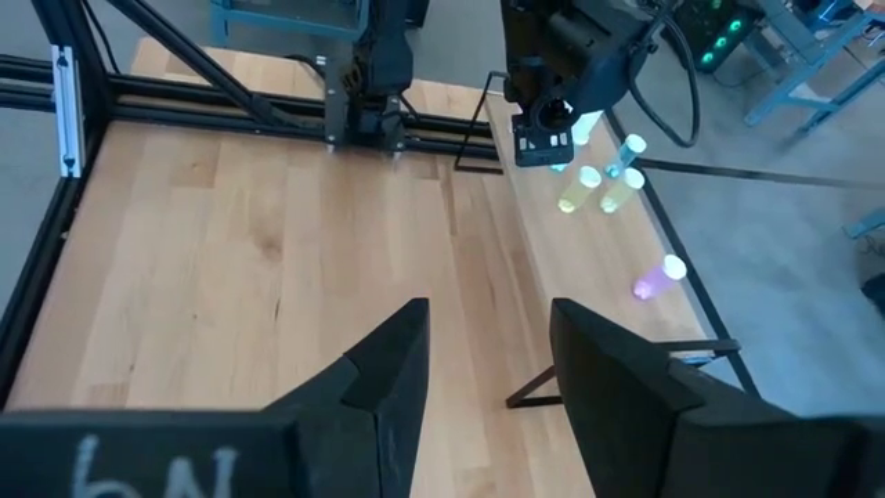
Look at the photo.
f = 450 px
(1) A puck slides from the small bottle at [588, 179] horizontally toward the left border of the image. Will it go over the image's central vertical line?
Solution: yes
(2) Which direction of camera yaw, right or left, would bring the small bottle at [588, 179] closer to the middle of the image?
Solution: right
